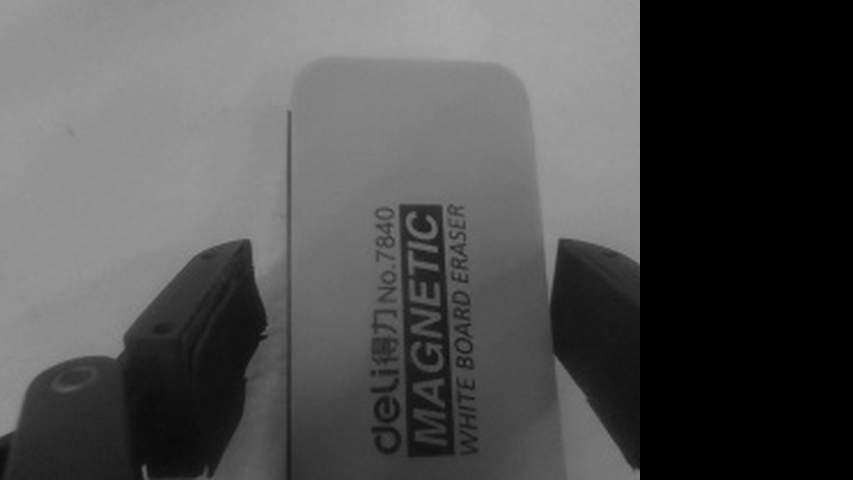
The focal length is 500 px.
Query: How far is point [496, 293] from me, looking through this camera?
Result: 0.093 m
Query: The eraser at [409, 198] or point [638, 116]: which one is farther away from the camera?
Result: Point [638, 116]
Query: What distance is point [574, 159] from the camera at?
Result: 0.130 m
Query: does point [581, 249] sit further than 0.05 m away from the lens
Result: Yes
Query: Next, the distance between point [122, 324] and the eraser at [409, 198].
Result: 0.073 m
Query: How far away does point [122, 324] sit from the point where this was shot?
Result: 0.119 m
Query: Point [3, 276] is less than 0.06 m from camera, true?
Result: No
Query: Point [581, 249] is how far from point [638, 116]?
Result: 0.073 m
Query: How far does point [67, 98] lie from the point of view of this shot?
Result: 0.128 m
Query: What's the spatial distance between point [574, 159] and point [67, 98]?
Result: 0.132 m
